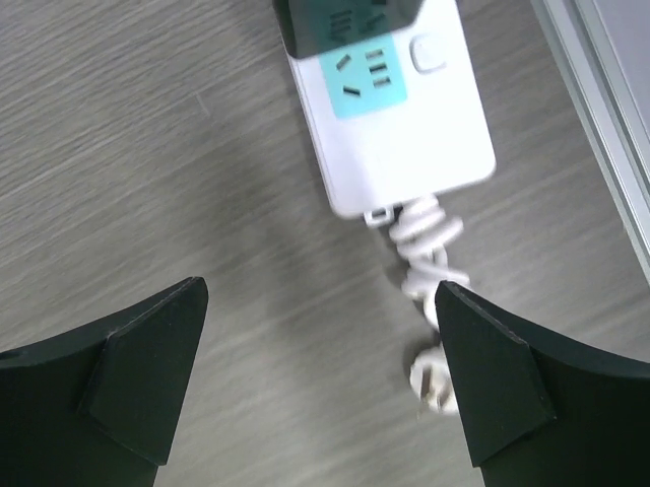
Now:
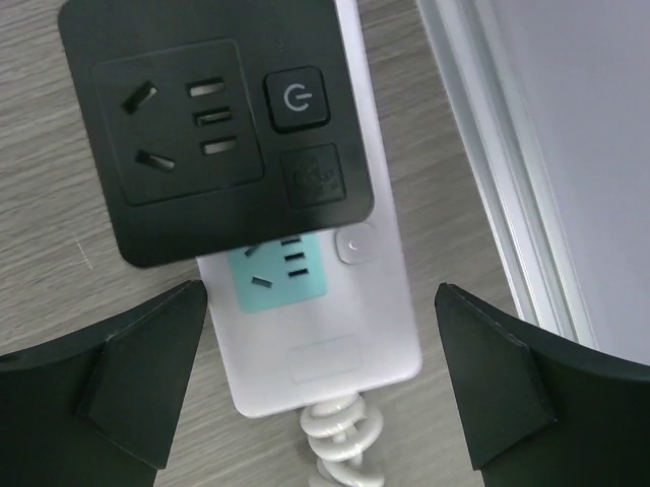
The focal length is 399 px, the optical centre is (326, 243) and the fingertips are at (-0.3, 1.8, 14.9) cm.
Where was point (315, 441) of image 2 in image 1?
[402, 244]
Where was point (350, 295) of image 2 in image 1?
[427, 104]
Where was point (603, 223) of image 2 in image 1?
out of view
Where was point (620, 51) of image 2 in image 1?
out of view
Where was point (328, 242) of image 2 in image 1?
[406, 52]
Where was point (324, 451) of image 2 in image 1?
[410, 250]
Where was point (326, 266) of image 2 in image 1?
[405, 75]
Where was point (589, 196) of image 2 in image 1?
out of view
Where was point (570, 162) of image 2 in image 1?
out of view
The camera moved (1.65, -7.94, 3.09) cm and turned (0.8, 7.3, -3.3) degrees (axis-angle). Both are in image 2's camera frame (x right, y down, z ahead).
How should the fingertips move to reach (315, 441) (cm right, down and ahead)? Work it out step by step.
In image 1: (402, 244)
Lens distortion: small
Without the rotation = (402, 244) rotated by (-0.8, -7.3, 3.3) degrees = (350, 252)
Shift in y = 252 − 441 = -189 px
Pixels from centre = 252 − 243 = 9 px
Depth = (focal length × move down − pixels from centre × move ahead) / shift = (399 × (-7.94) − 9 × 3.09) / (-189) = (-3168.06 − 27.81) / (-189) = -3195.87 / (-189) = 16.9 cm
Right of the camera = (x − centre x) × depth / focal length = (315 − 326) × 16.9 / 399 = -0.5 cm
Down from the camera = (y − centre y) × depth / focal length = (441 − 243) × 16.9 / 399 = 8.4 cm
From the fingertips = (right, down, depth) − fingertips = (-0.5, 8.4, 16.9) − (-0.3, 1.8, 14.9) = (-0.2, 6.6, 2.0) cm
Between the fingers? no
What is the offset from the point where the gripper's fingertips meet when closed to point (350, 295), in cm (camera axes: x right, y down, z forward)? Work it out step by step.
In image 1: (427, 104)
Lens distortion: small
Without the rotation = (427, 104) rotated by (-0.8, -7.3, 3.3) degrees = (381, 118)
Shift in y = 118 − 295 = -177 px
Pixels from centre = 118 − 243 = -125 px
Depth = (focal length × move down − pixels from centre × move ahead) / shift = (399 × (-7.94) − (-125) × 3.09) / (-177) = (-3168.06 − (-386.25)) / (-177) = -2781.81 / (-177) = 15.7 cm
Right of the camera = (x − centre x) × depth / focal length = (350 − 326) × 15.7 / 399 = 0.9 cm
Down from the camera = (y − centre y) × depth / focal length = (295 − 243) × 15.7 / 399 = 2.0 cm
From the fingertips = (right, down, depth) − fingertips = (0.9, 2.0, 15.7) − (-0.3, 1.8, 14.9) = (1.2, 0.2, 0.8) cm
Between the fingers? yes
